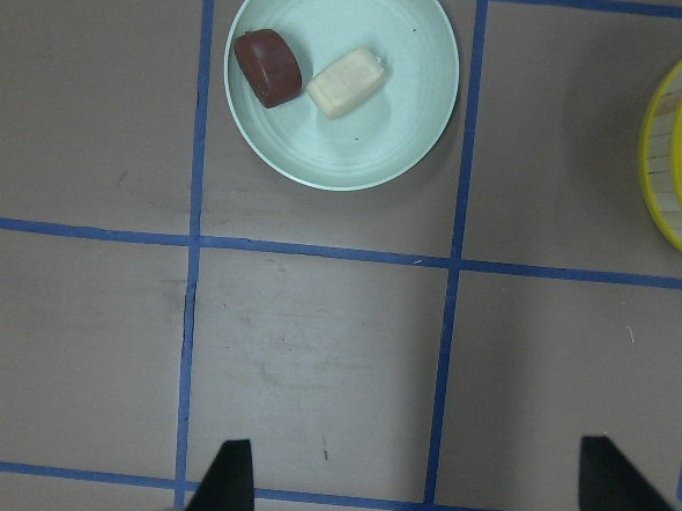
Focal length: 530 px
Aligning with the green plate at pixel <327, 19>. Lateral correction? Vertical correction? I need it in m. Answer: Left by 0.050 metres, up by 0.234 metres
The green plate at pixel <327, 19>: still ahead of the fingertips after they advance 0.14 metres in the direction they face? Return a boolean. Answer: True
